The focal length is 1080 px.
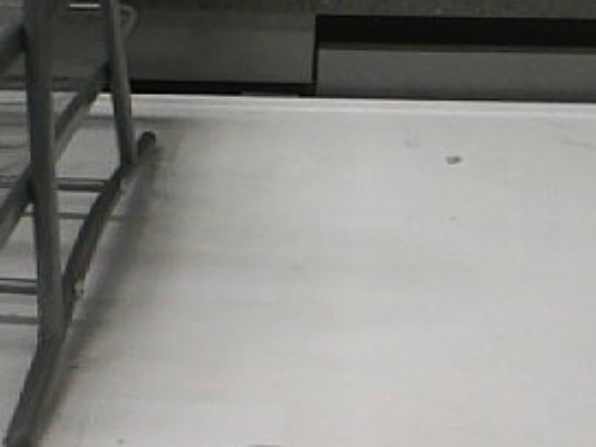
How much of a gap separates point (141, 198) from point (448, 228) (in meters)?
0.16

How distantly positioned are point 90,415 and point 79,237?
0.345 ft

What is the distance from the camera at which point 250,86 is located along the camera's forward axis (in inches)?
27.22

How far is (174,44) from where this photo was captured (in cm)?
68.0

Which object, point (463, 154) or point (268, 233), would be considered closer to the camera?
point (268, 233)

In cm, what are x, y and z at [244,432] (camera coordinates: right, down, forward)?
(-2.0, 7.8, 39.9)

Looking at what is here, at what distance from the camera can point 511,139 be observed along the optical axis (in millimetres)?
634

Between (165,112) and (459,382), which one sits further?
(165,112)

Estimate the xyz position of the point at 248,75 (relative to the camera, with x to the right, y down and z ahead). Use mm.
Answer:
(-32, -94, 688)

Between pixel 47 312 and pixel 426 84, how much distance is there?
1.119 ft

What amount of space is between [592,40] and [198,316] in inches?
13.06

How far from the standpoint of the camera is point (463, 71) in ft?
2.22

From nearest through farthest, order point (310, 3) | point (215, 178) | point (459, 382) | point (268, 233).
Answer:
point (459, 382) → point (268, 233) → point (215, 178) → point (310, 3)

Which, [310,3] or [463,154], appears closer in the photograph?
[463,154]

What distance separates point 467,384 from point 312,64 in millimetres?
306

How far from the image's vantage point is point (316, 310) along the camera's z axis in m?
0.47

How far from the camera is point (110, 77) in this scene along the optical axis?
53.4 centimetres

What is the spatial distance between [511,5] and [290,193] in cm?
18.8

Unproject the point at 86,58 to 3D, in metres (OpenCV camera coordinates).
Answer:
(-0.108, -0.085, 0.549)

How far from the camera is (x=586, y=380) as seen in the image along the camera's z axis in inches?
17.03

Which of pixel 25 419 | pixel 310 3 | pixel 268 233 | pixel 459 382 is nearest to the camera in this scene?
pixel 25 419

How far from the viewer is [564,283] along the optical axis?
0.50m

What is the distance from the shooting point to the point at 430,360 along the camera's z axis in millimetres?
442
